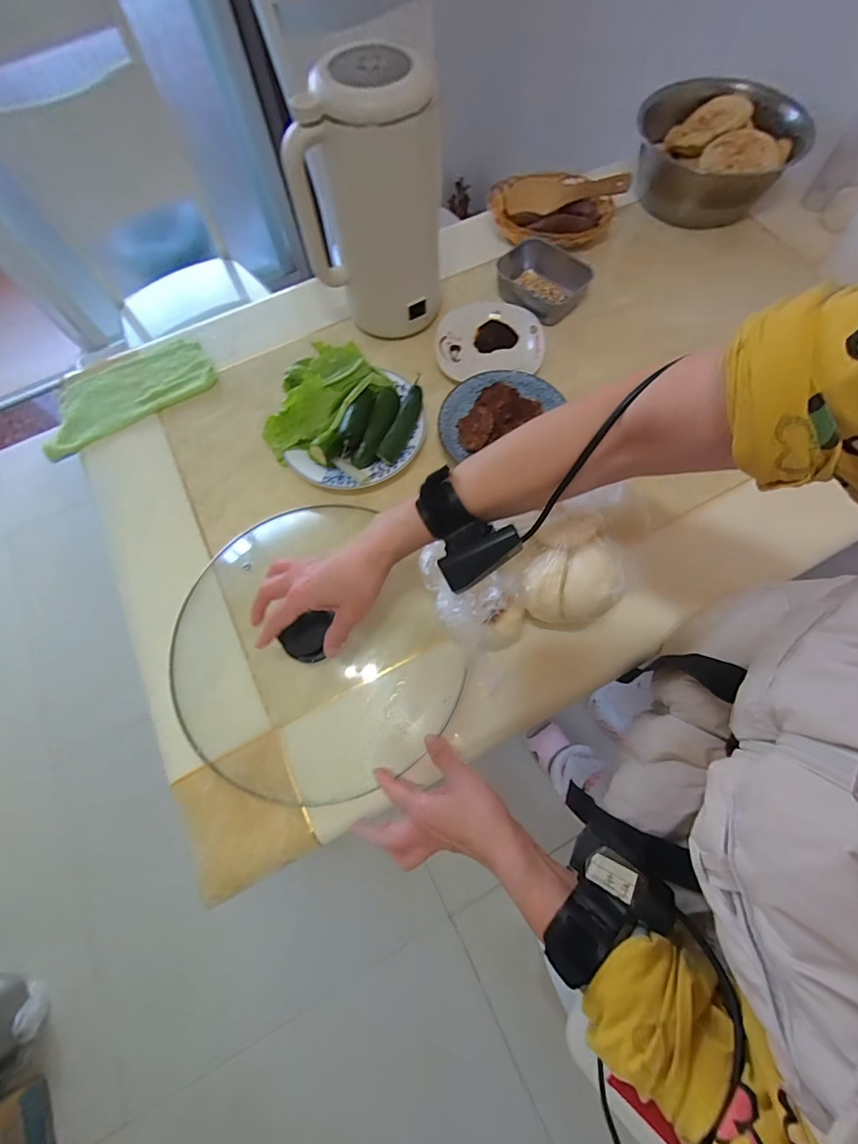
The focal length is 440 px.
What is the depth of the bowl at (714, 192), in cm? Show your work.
Edges: (639, 144), (813, 144)
Real span ≈ 29.6 cm
Apparent span = 813 − 639 = 174 px
Depth = focal length × real span / apparent span = 440 × 29.6 / 174 = 74.9 cm
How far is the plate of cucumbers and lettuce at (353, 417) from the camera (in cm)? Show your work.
Edges: (284, 374), (414, 457)
Real span ≈ 20.9 cm
Apparent span = √((414 − 284)² + (457 − 374)²) = 154 px
Depth = focal length × real span / apparent span = 440 × 20.9 / 154 = 59.7 cm
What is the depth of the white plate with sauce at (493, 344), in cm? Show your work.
Edges: (436, 342), (545, 342)
Real span ≈ 16.9 cm
Apparent span = 545 − 436 = 109 px
Depth = focal length × real span / apparent span = 440 × 16.9 / 109 = 68.2 cm
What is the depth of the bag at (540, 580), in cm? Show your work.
Edges: (435, 609), (624, 548)
Real span ≈ 22.0 cm
Apparent span = √((624 − 435)² + (609 − 548)²) = 199 px
Depth = focal length × real span / apparent span = 440 × 22.0 / 199 = 48.6 cm
